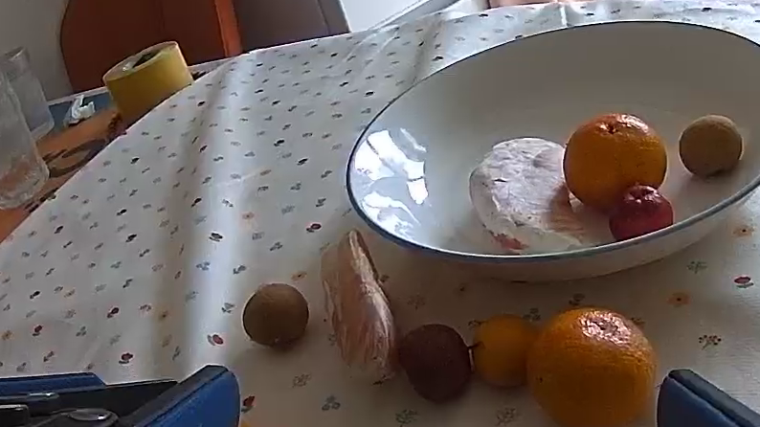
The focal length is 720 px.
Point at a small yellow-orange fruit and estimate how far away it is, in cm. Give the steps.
Pixel: (503, 348)
Endpoints: (492, 385), (509, 315)
Size in the image = sqrt((509 - 492)^2 + (385 - 315)^2) = 72 px
True size ≈ 2.4 cm
Distance = focal length * true size / size in the image = 720 * 2.4 / 72 = 24.0 cm
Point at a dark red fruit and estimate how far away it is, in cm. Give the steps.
Pixel: (436, 360)
Endpoints: (411, 329), (463, 394)
Size in the image = sqrt((463 - 411)^2 + (394 - 329)^2) = 83 px
True size ≈ 2.9 cm
Distance = focal length * true size / size in the image = 720 * 2.9 / 83 = 25.2 cm
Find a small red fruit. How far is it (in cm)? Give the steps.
Pixel: (640, 212)
Endpoints: (608, 221), (669, 201)
Size in the image = sqrt((669 - 608)^2 + (221 - 201)^2) = 64 px
True size ≈ 2.5 cm
Distance = focal length * true size / size in the image = 720 * 2.5 / 64 = 28.1 cm
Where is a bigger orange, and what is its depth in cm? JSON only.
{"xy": [590, 368], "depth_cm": 19.9}
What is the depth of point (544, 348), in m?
0.209
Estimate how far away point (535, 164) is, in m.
0.316
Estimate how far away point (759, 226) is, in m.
0.271
